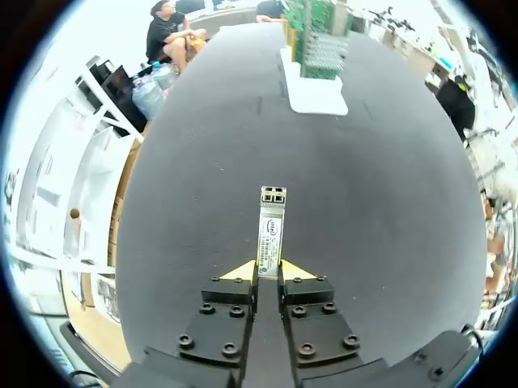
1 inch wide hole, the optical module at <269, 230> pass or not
Yes.
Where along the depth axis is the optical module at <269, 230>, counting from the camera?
9.7 centimeters.
